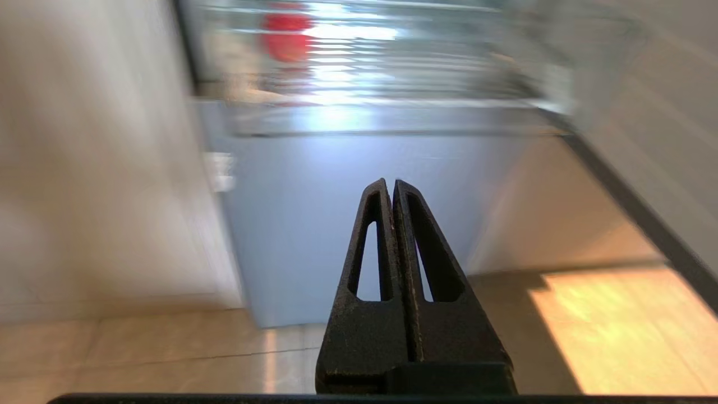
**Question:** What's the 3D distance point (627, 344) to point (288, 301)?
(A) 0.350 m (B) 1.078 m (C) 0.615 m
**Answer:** B

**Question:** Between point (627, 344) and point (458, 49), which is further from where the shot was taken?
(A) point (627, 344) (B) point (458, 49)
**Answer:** A

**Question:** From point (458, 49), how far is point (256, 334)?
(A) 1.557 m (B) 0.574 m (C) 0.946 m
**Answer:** C

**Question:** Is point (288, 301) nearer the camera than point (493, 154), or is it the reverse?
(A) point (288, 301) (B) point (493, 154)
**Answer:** B

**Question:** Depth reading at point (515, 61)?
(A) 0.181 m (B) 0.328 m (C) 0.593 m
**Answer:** C

